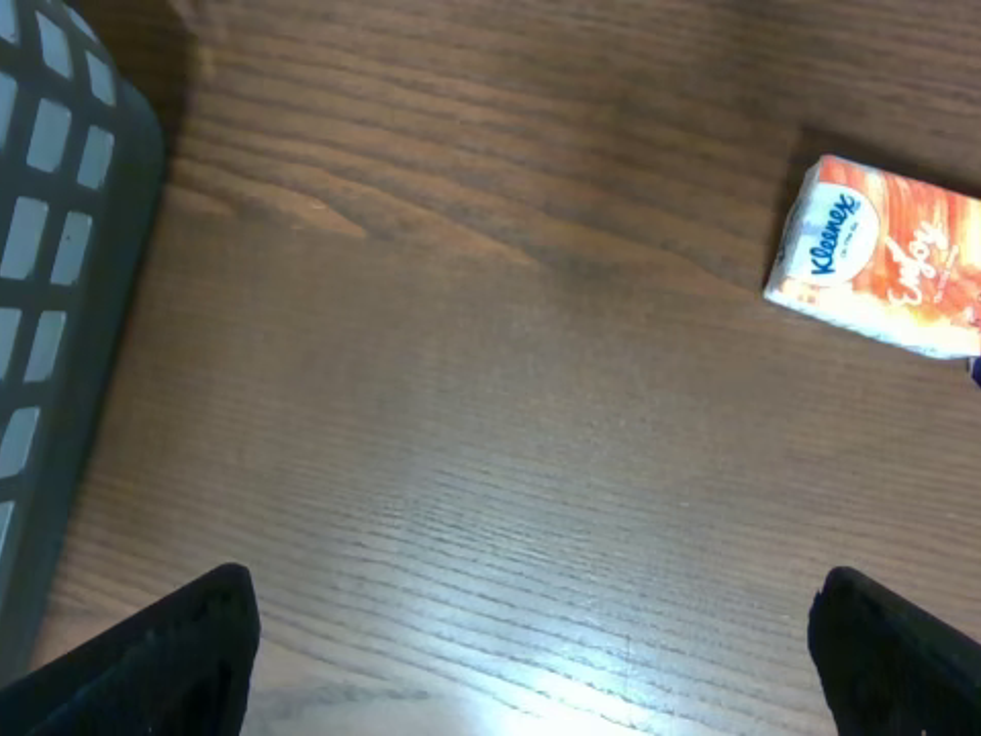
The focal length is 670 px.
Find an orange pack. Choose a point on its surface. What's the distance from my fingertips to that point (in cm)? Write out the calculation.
Where the fingertips would meet: at (523, 604), depth ~ 9.5 cm
Orange pack: at (896, 262), depth ~ 22.9 cm
Forward = object depth - fingertip depth = 22.9 - 9.5 = 13.4 cm
Right of the fingertips ~ 12.8 cm
Down from the fingertips ~ -7.1 cm
Distance = sqrt(forward**2 + right**2 + down**2) = sqrt(13.4**2 + 12.8**2 + (-7.1)**2) = 19.8 cm
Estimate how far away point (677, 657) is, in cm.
26.7
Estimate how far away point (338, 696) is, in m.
0.282
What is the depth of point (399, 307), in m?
0.279
